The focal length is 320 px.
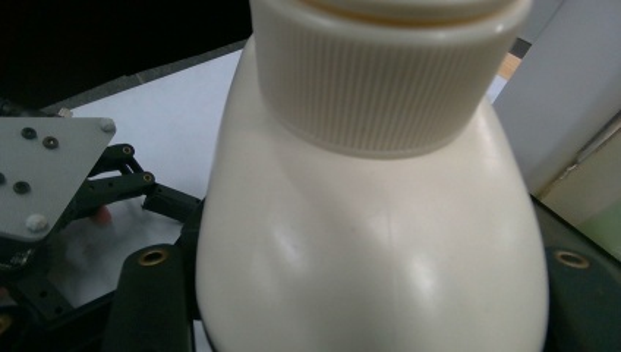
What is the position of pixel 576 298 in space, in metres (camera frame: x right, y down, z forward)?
(0.053, 0.024, 0.062)

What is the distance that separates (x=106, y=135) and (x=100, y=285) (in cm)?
12.4

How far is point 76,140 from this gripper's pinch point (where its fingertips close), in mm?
110

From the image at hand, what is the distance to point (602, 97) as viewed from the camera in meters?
0.134

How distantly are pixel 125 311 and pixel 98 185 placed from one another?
152 mm

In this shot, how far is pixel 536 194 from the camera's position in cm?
18.5

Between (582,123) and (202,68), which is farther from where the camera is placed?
(202,68)

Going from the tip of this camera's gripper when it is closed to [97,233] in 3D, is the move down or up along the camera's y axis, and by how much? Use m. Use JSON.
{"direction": "down", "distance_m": 0.037}

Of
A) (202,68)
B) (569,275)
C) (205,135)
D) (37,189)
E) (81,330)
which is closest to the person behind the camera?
(569,275)

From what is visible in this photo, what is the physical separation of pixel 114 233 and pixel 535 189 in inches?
11.09

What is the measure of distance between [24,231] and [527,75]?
21.8cm

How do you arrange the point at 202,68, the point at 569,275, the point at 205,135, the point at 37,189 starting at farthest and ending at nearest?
the point at 202,68 → the point at 205,135 → the point at 37,189 → the point at 569,275

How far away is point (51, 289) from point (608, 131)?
26.6cm

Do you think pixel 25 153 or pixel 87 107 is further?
pixel 87 107

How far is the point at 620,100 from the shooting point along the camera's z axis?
132 millimetres

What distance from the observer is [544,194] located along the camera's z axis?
0.180m

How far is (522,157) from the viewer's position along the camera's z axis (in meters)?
0.175

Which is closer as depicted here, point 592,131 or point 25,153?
point 25,153

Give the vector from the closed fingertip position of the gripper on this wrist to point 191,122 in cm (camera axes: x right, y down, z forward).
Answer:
(-12.1, -5.7, 18.9)

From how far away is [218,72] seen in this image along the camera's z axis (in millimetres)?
347

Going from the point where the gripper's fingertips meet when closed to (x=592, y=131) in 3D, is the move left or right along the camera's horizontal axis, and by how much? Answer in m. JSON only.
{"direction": "right", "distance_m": 0.122}

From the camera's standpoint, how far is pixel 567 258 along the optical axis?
74 mm

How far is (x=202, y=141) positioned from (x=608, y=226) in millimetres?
280

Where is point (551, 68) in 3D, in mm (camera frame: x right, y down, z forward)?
(109, -48, 142)

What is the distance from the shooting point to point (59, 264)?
219 millimetres

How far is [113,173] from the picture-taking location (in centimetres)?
23.9

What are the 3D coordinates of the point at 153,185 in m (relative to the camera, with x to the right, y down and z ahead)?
(-0.105, 0.007, 0.211)
